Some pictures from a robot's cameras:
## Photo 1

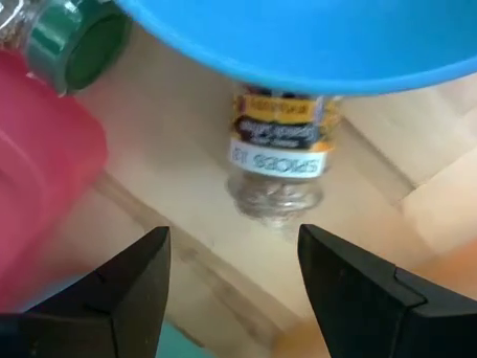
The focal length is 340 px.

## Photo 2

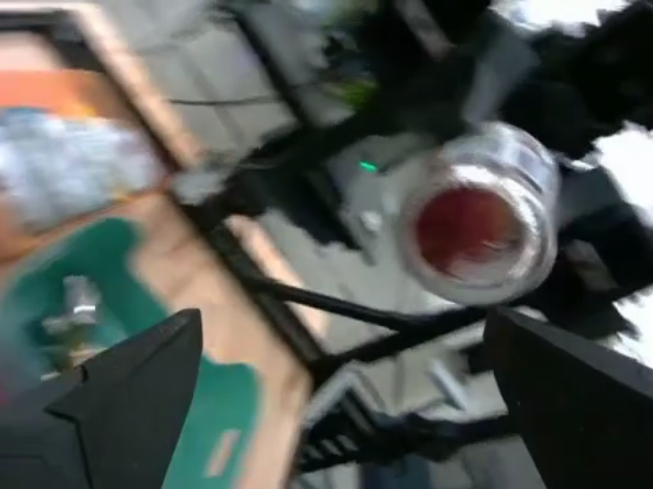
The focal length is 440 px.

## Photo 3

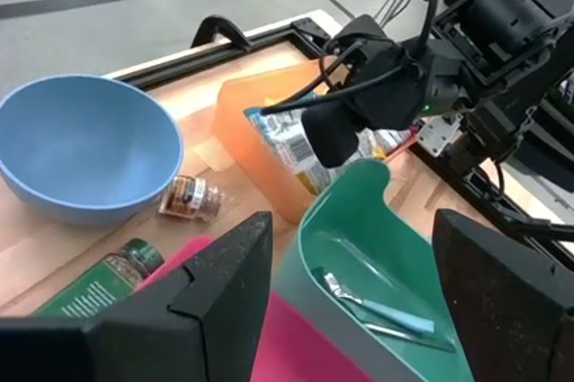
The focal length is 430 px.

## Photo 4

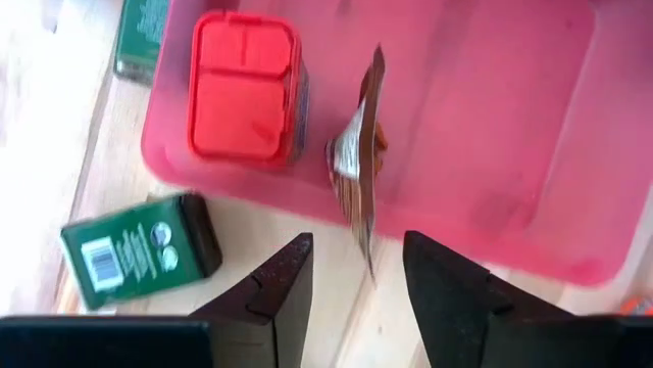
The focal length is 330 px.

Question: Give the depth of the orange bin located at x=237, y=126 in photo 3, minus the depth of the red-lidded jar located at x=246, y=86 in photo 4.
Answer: 353 mm.

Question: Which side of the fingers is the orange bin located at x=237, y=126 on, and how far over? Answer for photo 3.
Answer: Left by 104 mm.

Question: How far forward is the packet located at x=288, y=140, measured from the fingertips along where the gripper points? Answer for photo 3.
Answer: Approx. 379 mm.

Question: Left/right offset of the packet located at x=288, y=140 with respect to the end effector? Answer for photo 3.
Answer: Left by 44 mm.

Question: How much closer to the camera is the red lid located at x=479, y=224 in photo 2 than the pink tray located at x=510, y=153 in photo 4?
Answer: 113 mm.

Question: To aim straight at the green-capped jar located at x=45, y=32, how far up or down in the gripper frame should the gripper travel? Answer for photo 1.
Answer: Up by 64 mm.

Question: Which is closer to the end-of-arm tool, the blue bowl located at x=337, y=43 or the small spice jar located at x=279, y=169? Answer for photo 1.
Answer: The small spice jar.

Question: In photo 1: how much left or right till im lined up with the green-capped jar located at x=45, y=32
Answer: Left by 66 mm.

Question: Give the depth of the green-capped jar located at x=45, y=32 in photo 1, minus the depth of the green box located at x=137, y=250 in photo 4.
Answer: -90 mm.

